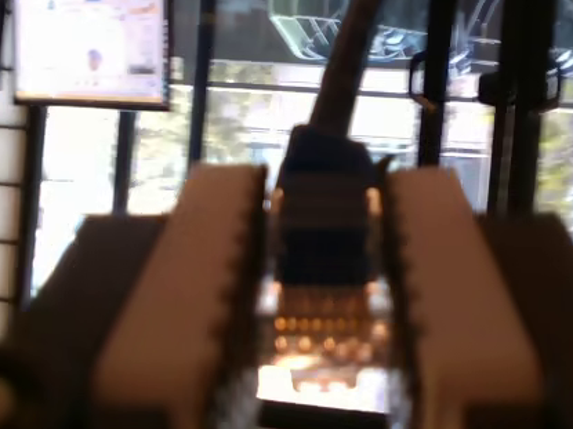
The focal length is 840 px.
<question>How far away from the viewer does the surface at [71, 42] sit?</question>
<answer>2.04 m</answer>
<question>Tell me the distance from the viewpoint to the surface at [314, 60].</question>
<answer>2.76 m</answer>
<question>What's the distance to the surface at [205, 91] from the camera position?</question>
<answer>2.73 m</answer>
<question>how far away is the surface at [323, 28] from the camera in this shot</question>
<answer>2.73 m</answer>
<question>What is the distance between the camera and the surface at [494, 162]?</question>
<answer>2.42 m</answer>
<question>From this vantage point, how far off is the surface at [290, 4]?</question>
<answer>2.70 m</answer>
